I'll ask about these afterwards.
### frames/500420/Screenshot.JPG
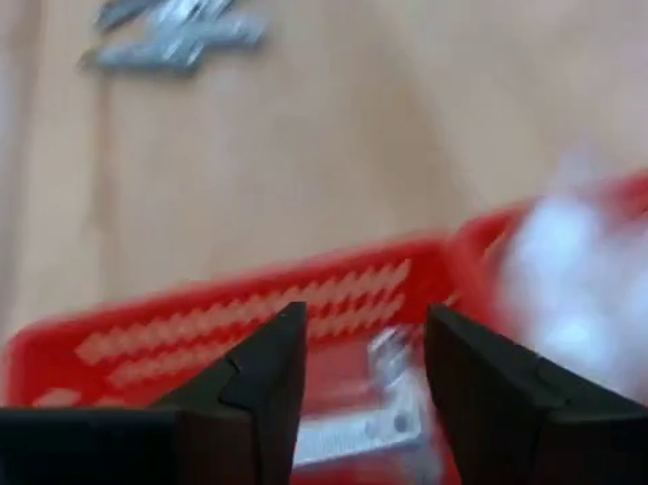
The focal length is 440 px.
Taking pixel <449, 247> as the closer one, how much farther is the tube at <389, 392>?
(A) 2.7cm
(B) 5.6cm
A
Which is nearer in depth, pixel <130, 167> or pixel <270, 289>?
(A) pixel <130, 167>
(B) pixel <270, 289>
B
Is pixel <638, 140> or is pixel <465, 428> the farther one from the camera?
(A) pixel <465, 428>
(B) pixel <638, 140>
B
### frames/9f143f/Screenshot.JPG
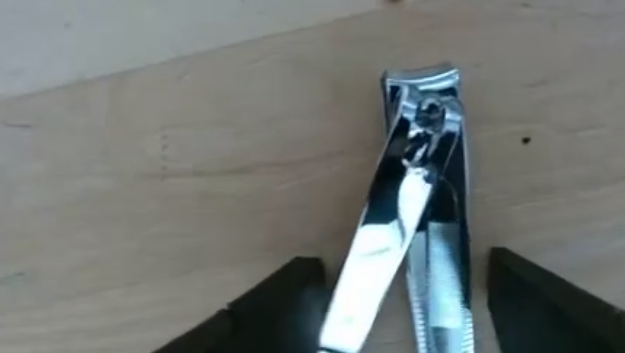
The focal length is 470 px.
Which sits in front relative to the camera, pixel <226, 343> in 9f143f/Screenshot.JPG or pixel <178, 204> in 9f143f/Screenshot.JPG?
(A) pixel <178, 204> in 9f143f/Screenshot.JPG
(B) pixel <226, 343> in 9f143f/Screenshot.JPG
B
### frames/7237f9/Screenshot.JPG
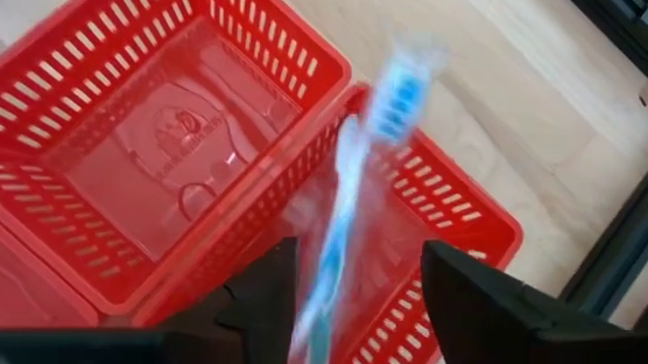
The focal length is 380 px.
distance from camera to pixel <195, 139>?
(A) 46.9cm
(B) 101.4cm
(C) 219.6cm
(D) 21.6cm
D
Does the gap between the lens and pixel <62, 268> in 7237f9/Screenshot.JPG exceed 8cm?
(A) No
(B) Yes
B
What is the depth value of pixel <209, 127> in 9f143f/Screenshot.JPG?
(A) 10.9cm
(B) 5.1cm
A
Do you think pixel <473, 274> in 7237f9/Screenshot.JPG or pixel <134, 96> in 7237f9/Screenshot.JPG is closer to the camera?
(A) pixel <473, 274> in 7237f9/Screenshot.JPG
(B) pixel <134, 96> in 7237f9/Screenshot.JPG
A
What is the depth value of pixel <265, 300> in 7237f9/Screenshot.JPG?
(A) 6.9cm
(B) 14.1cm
A
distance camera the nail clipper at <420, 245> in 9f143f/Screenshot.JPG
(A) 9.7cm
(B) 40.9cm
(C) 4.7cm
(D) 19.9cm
A
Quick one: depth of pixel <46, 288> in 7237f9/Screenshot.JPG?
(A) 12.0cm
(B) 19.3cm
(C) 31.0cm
B
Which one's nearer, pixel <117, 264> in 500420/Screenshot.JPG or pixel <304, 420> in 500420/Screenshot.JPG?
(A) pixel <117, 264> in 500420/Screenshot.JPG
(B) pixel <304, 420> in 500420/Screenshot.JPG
B
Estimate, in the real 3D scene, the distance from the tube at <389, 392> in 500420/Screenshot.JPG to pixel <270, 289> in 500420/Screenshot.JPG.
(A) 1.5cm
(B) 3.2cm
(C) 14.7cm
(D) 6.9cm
D
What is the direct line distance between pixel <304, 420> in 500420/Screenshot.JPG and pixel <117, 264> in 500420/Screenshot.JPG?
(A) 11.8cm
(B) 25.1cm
A
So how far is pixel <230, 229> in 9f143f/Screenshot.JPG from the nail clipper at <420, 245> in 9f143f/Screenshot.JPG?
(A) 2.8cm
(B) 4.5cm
B
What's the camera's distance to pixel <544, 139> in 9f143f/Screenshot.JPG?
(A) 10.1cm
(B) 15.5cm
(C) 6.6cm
A
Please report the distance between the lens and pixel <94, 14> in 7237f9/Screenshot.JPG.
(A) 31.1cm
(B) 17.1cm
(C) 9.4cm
B
